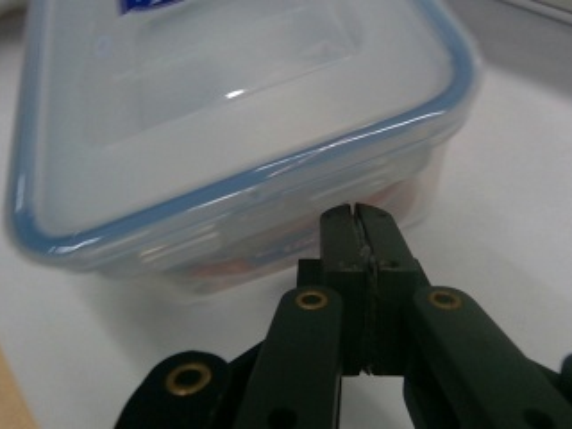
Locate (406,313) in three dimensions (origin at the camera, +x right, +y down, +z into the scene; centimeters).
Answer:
(2.2, 1.8, 7.0)

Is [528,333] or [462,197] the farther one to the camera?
[462,197]

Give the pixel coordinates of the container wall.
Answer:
(236,108)

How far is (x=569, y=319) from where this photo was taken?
119 millimetres

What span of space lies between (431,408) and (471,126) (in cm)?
13.2

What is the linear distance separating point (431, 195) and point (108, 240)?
115mm

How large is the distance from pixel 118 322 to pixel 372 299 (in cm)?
12.2

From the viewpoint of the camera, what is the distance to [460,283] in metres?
0.133

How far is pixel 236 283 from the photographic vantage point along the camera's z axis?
156 millimetres

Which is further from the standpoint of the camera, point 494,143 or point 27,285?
point 27,285

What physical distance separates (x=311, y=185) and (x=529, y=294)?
88 mm

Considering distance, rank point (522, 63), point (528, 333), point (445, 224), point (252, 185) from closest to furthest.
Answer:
point (252, 185) < point (528, 333) < point (445, 224) < point (522, 63)

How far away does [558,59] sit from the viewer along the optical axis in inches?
6.41

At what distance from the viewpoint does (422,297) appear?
69 millimetres

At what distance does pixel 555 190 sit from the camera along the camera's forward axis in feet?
0.453

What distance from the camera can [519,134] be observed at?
0.499 feet

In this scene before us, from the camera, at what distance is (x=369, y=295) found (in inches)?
3.09

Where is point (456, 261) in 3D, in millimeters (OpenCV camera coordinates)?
(62, 17, 136)
